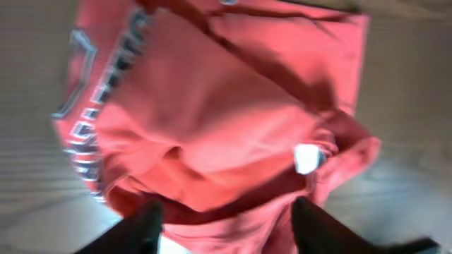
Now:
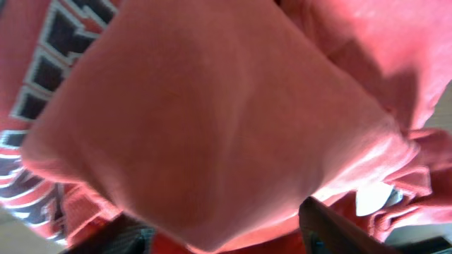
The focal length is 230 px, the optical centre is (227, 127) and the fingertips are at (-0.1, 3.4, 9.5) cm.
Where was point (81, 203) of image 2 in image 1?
[114, 168]
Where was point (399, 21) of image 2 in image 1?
[304, 51]
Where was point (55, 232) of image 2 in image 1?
[98, 190]
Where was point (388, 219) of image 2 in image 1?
[319, 172]
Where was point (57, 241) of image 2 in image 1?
[97, 197]
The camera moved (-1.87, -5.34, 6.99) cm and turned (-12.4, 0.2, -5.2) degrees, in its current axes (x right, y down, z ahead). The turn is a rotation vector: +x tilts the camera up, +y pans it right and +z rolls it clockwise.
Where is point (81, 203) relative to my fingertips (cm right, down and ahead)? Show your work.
In image 1: (114, 168)
Lens distortion: small
Corrected for the turn = (114, 168) rotated by (12.4, -0.2, 5.2) degrees = (113, 108)
Shift in y = 108 - 203 = -95 px
Pixels from centre = 108 - 127 = -19 px
Depth = (focal length * move down - pixels from centre * move ahead) / shift = (230 * (-5.34) - (-19) * 6.99) / (-95) = (-1228.2 - (-132.81)) / (-95) = -1095.39 / (-95) = 11.5 cm
Right of the camera: about -7.4 cm
Down from the camera: about 3.9 cm
From the fingertips = (right, down, depth) - fingertips = (-7.4, 3.9, 11.5) - (-0.1, 3.4, 9.5) = (-7.3, 0.5, 2.0) cm
Would the fingertips close on that exact spot? no
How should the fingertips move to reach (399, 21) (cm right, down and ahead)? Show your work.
In image 1: (304, 51)
Lens distortion: small
Corrected for the turn = (304, 51) rotated by (12.4, -0.2, 5.2) degrees = (320, -1)
Shift in x = 320 - 399 = -79 px
Pixels from centre = 320 - 227 = 93 px
Depth = (focal length * move right - pixels from centre * move ahead) / shift = (230 * (-1.87) - 93 * 6.99) / (-79) = (-430.1 - 650.07) / (-79) = -1080.17 / (-79) = 13.7 cm
Right of the camera: about 10.4 cm
Down from the camera: about -6.4 cm
From the fingertips = (right, down, depth) - fingertips = (10.4, -6.4, 13.7) - (-0.1, 3.4, 9.5) = (10.5, -9.8, 4.2) cm
Would the fingertips close on that exact spot? no
